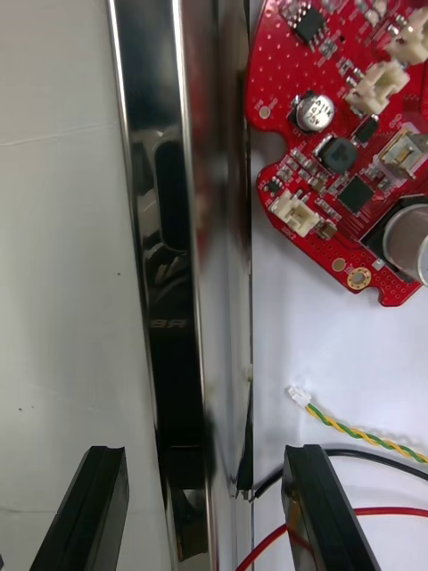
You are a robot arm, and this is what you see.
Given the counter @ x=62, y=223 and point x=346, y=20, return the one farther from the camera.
The counter @ x=62, y=223.
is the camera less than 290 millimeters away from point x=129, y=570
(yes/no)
Yes.
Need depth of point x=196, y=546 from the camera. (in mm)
Approximately 85 millimeters.
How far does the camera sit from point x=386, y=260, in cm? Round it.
Approximately 8 centimeters.
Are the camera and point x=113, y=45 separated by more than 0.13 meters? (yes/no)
No.
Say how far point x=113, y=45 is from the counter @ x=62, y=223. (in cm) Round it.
Approximately 5 centimeters.
